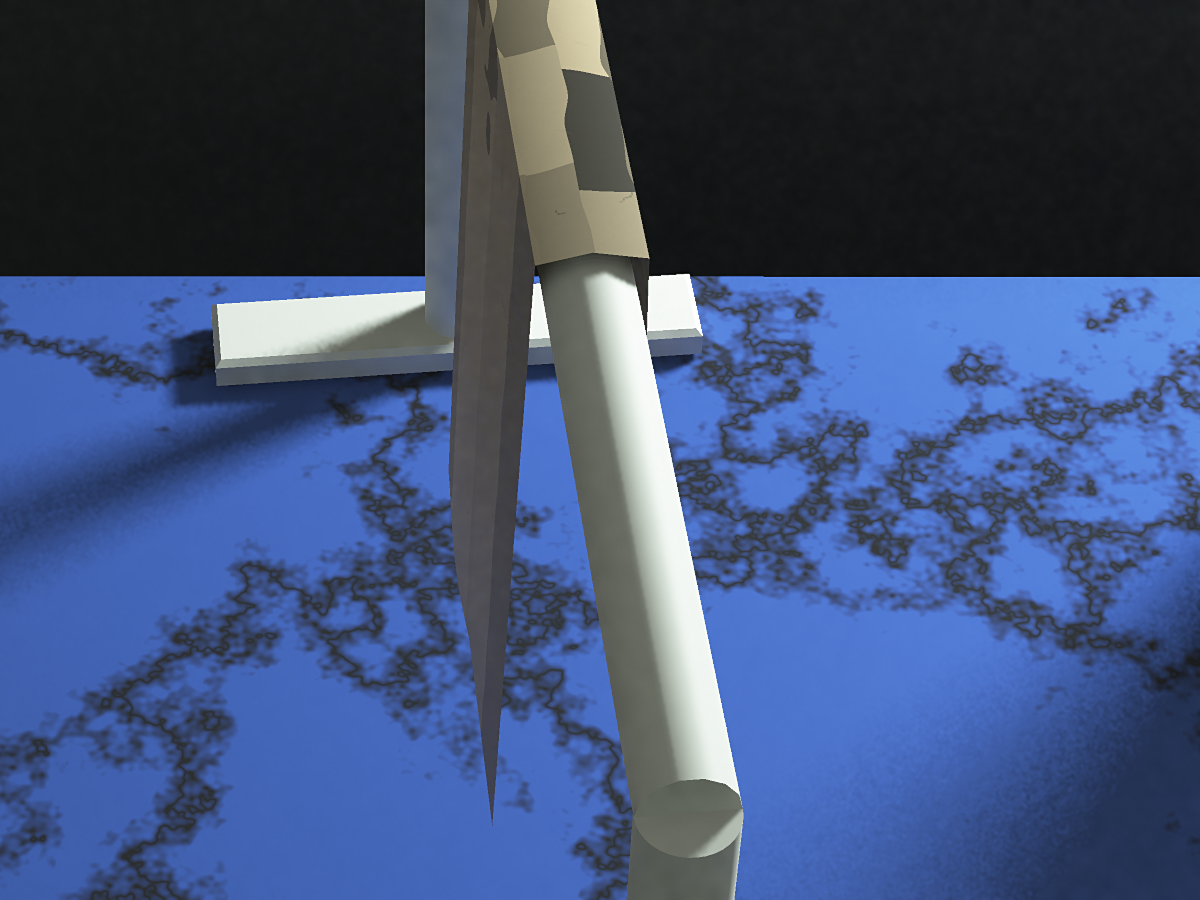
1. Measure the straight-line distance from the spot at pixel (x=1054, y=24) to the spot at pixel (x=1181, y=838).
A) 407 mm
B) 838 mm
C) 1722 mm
A
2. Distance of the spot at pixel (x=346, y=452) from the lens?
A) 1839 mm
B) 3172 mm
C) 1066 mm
C
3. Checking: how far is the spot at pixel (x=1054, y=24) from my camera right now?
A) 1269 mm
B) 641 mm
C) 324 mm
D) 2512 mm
A
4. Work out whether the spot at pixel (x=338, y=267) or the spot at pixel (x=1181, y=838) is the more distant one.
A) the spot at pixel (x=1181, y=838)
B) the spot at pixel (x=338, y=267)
B
